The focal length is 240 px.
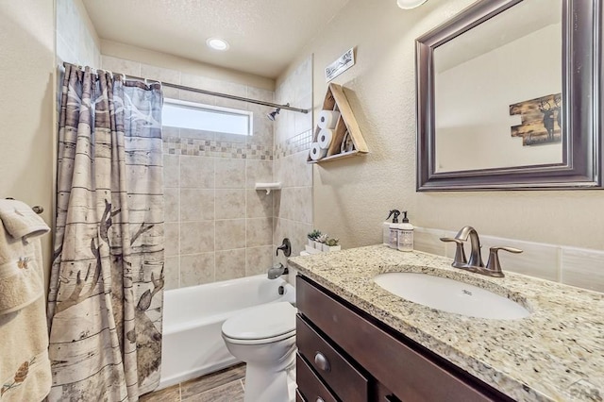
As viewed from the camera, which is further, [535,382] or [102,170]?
[102,170]

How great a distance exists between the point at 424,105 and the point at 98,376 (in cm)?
205

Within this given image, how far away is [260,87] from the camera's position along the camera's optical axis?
2459 millimetres

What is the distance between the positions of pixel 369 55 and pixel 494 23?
2.03 feet

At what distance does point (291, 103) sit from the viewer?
2.18m

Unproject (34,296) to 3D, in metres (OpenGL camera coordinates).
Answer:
(-0.81, -0.29, -0.74)

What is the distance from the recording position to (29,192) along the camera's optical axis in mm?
1018

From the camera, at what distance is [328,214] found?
167 centimetres

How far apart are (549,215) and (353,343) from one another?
0.69m

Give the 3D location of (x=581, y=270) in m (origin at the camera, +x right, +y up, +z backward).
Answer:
(0.76, -0.19, -0.66)

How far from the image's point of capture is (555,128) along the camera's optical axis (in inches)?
27.4

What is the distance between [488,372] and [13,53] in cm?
162

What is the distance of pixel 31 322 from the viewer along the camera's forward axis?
790mm

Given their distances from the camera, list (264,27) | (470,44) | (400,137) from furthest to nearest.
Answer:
(264,27) → (400,137) → (470,44)

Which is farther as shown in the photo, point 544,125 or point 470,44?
point 470,44

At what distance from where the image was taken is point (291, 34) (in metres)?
1.81

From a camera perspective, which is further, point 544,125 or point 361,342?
point 544,125

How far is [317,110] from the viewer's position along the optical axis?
5.99 ft

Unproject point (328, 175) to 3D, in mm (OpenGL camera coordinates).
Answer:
(185, 178, -1666)

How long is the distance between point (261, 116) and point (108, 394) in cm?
230

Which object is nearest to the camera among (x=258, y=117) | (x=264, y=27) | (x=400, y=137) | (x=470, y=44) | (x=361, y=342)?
(x=361, y=342)

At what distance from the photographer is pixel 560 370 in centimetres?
35

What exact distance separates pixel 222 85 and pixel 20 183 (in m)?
1.71
